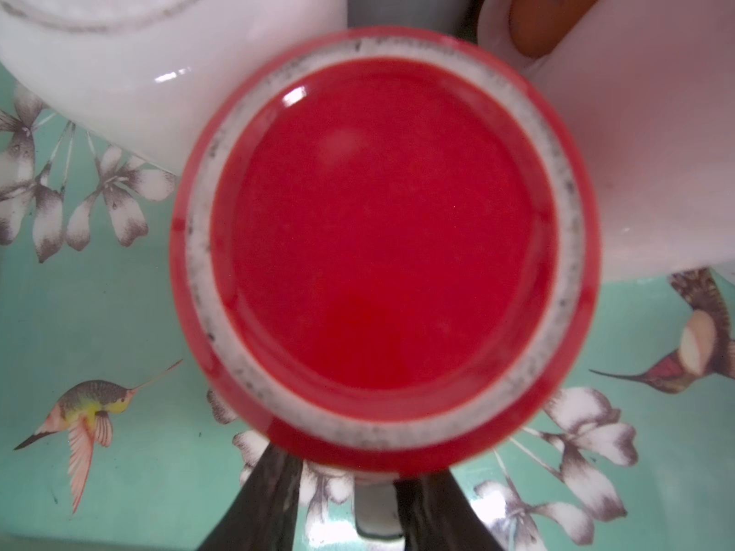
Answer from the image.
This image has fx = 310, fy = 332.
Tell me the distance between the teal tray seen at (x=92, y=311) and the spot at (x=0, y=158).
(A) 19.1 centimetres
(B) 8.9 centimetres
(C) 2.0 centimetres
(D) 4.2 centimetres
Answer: B
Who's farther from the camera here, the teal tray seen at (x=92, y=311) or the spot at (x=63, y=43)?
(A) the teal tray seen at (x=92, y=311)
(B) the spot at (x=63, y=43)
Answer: A
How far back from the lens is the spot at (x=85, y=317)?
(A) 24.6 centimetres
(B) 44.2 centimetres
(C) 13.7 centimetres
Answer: C
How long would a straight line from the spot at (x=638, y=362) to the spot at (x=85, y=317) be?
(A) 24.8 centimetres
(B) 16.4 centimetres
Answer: A
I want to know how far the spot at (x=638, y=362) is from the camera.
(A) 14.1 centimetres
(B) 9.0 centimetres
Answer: A
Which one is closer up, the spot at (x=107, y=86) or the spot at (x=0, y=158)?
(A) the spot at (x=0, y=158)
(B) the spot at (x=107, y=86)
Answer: B
